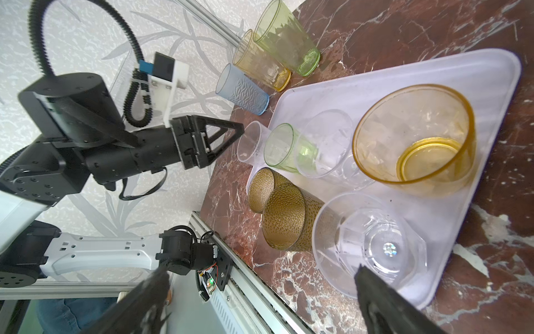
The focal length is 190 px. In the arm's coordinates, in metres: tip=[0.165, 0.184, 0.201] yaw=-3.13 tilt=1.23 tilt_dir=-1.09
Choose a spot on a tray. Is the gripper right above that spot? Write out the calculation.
Tray: at (482, 73)
Where the gripper would land: (406, 283)
Error right in the image ≈ 0.131 m
Error up in the image ≈ 0.176 m
Image right, in the arm's axes = (cos(yaw), sin(yaw)) = (cos(-3.13), sin(-3.13)) = (-1.000, -0.012)
Image up, in the arm's axes = (-sin(yaw), cos(yaw)) = (0.012, -1.000)
Move = error right · image right + error up · image up = 0.131 · (-1.000, -0.012) + 0.176 · (0.012, -1.000) = (-0.129, -0.178) m
Goal = tip + move = (0.165, 0.184) + (-0.129, -0.178) = (0.036, 0.006) m
Length of the move = √((-0.129)² + (-0.178)²) = 0.220 m
Lined up (within 0.02 m)? 0.220 ≥ 0.02, so no
